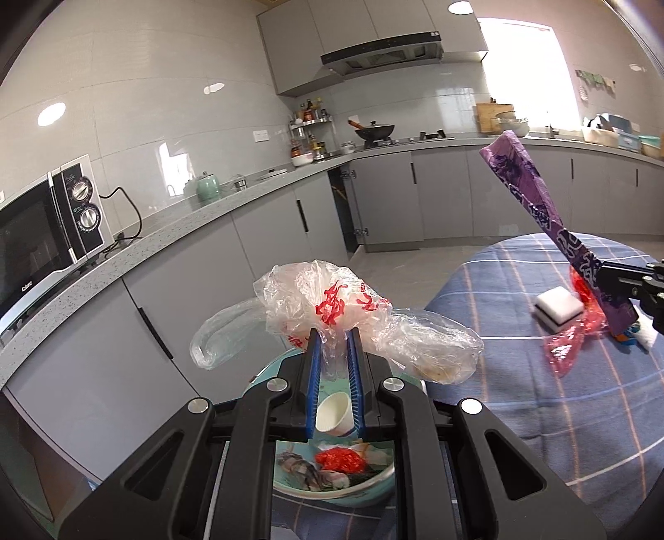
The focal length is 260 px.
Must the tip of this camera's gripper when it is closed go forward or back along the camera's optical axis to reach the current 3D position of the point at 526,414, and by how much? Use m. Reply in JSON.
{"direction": "forward", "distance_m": 0.021}

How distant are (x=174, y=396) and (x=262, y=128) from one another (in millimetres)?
1845

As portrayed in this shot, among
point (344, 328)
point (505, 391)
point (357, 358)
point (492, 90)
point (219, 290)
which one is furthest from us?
point (492, 90)

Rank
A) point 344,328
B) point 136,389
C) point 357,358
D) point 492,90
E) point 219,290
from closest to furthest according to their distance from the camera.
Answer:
point 357,358, point 344,328, point 136,389, point 219,290, point 492,90

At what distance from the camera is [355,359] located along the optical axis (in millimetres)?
94

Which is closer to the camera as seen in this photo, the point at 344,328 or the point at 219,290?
the point at 344,328

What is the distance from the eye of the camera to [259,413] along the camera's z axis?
0.063 meters

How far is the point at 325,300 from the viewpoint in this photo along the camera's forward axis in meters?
0.121

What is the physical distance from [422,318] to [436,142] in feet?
5.550

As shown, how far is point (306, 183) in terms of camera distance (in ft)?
3.773

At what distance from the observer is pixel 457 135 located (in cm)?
171.2

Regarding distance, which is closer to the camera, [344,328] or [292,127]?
[344,328]

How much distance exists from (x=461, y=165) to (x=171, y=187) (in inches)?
68.77

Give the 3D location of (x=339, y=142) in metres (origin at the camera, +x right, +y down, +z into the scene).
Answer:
(0.069, -1.211, 2.166)

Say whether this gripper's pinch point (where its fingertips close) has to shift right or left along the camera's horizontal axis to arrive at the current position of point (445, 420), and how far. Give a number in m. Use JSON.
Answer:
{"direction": "right", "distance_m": 0.036}

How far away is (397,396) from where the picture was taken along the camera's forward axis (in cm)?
7.1

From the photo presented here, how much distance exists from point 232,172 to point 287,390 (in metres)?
1.647

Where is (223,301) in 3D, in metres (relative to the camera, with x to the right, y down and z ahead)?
(-0.316, 0.081, 0.692)

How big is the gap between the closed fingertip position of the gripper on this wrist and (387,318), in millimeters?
31

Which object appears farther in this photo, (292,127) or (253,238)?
(292,127)

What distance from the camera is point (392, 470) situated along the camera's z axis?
16.7cm

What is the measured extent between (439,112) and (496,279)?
6.777ft

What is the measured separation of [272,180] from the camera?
34.59 inches

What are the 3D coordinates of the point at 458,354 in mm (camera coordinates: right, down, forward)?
(67, 43, 119)

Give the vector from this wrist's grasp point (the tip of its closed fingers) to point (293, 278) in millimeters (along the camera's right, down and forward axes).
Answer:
(-20, -32, 4)

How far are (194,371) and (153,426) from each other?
0.201 m

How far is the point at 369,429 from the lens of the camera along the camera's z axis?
6.4 centimetres
